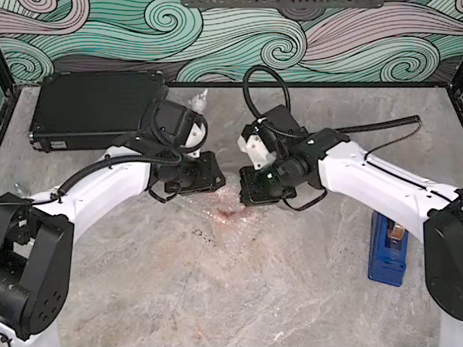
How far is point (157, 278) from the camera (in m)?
0.909
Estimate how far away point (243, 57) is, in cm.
121.3
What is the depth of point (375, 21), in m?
1.136
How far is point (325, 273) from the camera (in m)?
0.913
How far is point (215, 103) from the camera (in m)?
1.189
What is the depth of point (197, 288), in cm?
89.4
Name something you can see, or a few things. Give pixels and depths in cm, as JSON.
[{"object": "orange ceramic mug", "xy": [224, 212], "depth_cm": 88.2}, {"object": "blue tape dispenser", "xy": [387, 262], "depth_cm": 85.8}, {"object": "black hard case", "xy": [79, 102], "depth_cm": 113.4}, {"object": "small pink white figurine", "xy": [198, 103], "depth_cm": 109.8}]
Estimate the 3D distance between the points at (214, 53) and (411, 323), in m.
0.736
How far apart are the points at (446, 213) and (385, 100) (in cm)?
74.6
